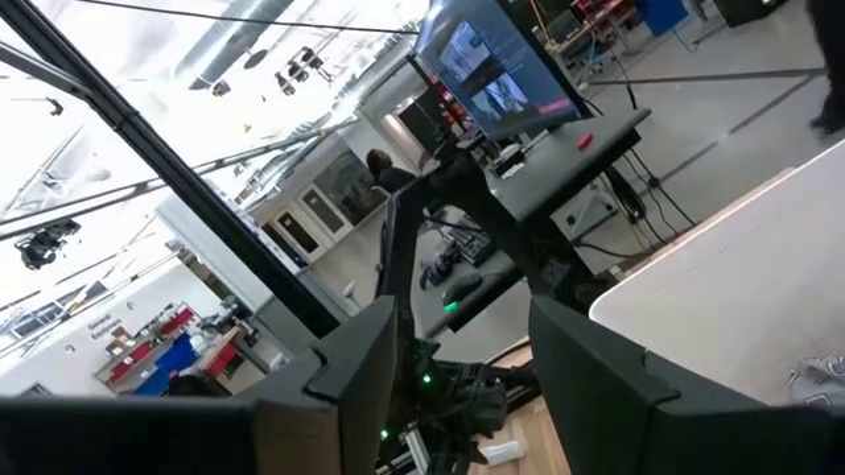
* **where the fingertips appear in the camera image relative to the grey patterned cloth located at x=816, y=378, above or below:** above
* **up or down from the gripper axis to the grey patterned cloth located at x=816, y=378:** down
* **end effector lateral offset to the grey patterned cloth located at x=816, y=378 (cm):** right by 32.1
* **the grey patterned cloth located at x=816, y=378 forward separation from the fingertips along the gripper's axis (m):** 0.199
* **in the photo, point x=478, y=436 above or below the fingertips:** below
